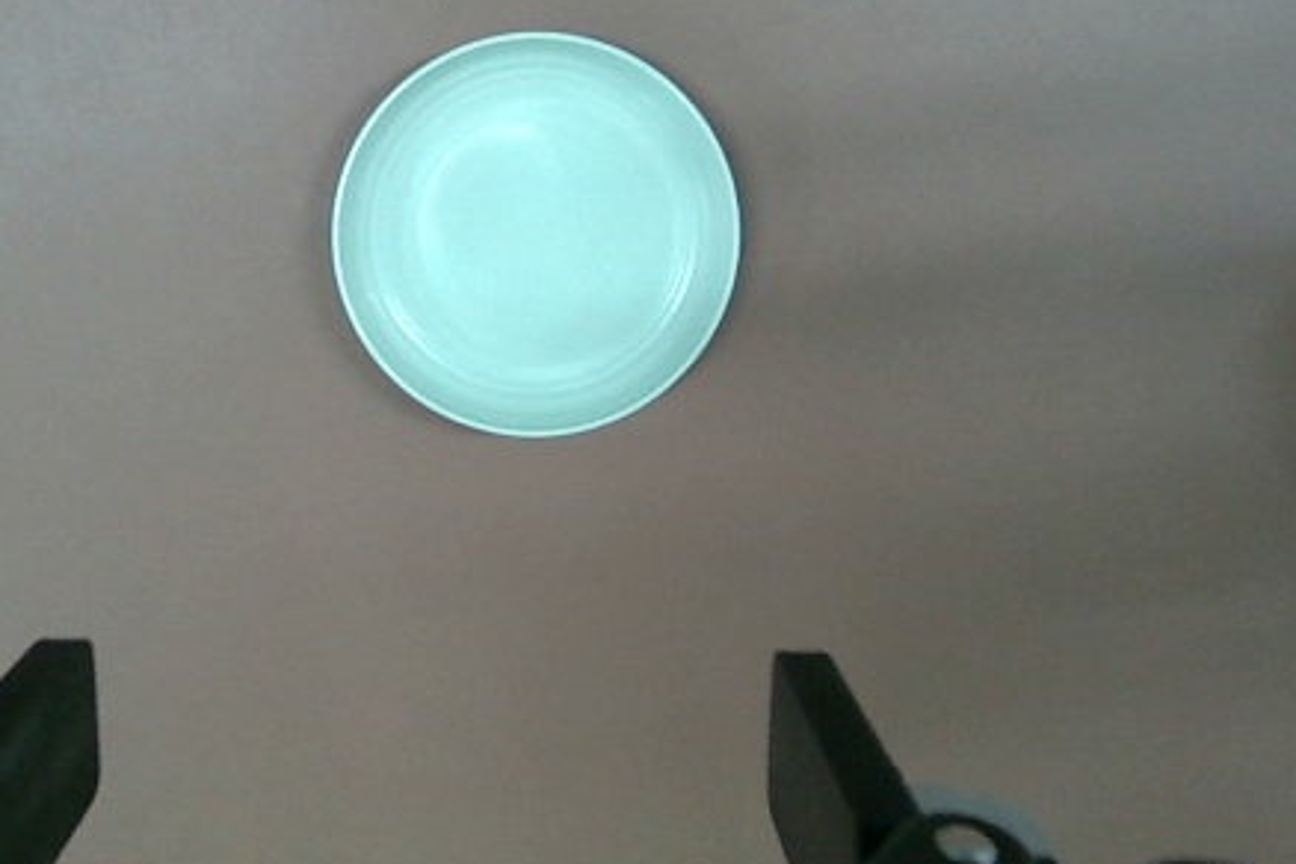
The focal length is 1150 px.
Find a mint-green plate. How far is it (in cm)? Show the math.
Position in the image: (534, 211)
Edge pixels: (332, 235), (738, 235)
Apparent size = 738 − 332 = 406 px
True size ≈ 18.7 cm
Depth = focal length × true size / apparent size = 1150 × 18.7 / 406 = 53.0 cm
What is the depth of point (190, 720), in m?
0.585
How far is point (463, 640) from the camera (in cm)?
57.6
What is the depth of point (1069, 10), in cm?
51.8
